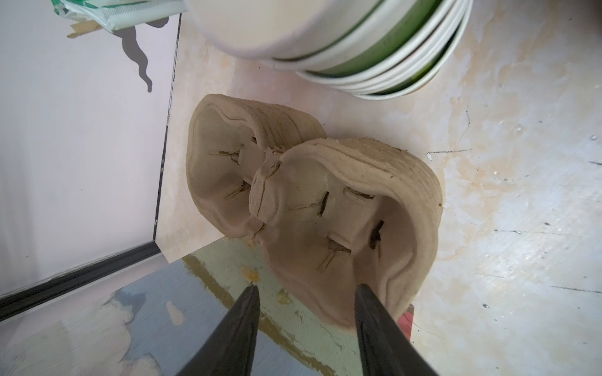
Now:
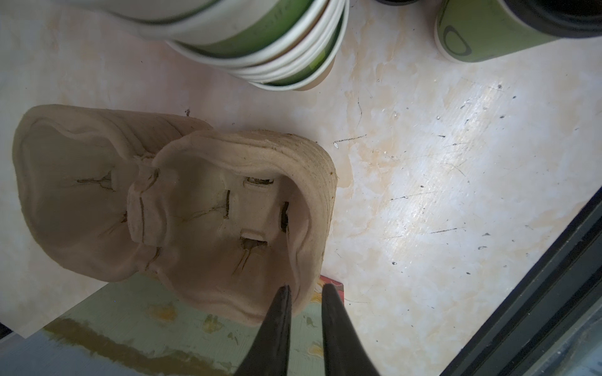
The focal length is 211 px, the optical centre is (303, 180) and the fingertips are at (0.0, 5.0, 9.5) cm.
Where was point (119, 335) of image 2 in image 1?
[221, 280]
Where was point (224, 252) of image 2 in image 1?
[311, 245]
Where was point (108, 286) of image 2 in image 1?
[219, 241]
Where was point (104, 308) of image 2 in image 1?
[214, 256]
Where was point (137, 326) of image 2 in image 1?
[233, 278]
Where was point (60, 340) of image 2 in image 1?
[189, 270]
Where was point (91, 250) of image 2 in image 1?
[218, 206]
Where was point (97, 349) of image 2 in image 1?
[208, 285]
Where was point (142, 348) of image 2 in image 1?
[234, 296]
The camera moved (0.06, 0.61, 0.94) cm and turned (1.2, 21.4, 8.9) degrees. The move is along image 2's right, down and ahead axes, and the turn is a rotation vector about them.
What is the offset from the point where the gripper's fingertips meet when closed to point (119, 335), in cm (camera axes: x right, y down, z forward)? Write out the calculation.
Match in image 1: (221, 280)
Lens distortion: small
Without the rotation = (221, 280) rotated by (-1.2, -21.4, -8.9) degrees = (131, 333)
Disparity in x = 131 − 119 = 12 px
Pixels from centre = 131 − 303 = -172 px
Depth = (focal length × move right − pixels from centre × move ahead) ÷ disparity = (211 × 0.06 − (-172) × 0.94) ÷ 12 = (12.66 − (-161.68)) ÷ 12 = 174.34 ÷ 12 = 14.5 cm
Right of the camera ≈ -12.7 cm
Down from the camera ≈ 10.0 cm
From the fingertips = (right, down, depth) − fingertips = (-12.7, 10.0, 14.5) − (0.0, 5.0, 9.5) = (-12.7, 5.0, 5.0) cm
If I closed now, would that point be between the fingertips? no
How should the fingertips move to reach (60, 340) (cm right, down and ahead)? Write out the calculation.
Match in image 1: (189, 270)
Lens distortion: small
Without the rotation = (189, 270) rotated by (-1.2, -21.4, -8.9) degrees = (76, 337)
Disparity in x = 76 − 60 = 16 px
Pixels from centre = 76 − 303 = -227 px
Depth = (focal length × move right − pixels from centre × move ahead) ÷ disparity = (211 × 0.06 − (-227) × 0.94) ÷ 16 = (12.66 − (-213.38)) ÷ 16 = 226.04 ÷ 16 = 14.1 cm
Right of the camera ≈ -16.2 cm
Down from the camera ≈ 10.1 cm
From the fingertips = (right, down, depth) − fingertips = (-16.2, 10.1, 14.1) − (0.0, 5.0, 9.5) = (-16.2, 5.1, 4.6) cm
If I closed now, would that point be between the fingertips? no
